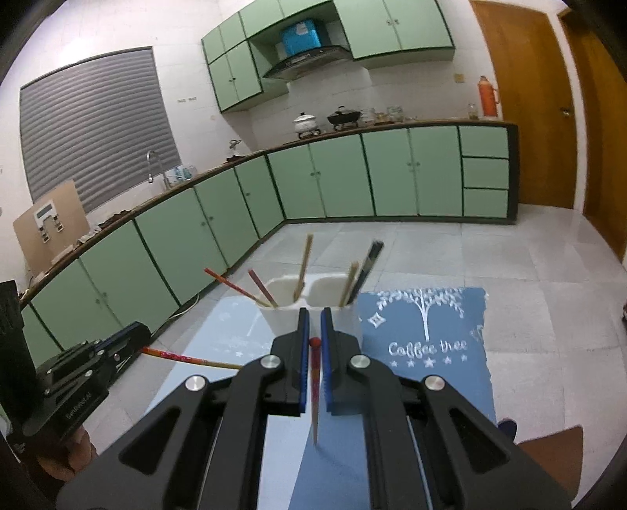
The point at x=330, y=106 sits 6.7ft from the camera.
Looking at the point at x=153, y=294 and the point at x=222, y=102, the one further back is the point at x=222, y=102.
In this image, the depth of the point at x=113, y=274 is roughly 3.4ft.
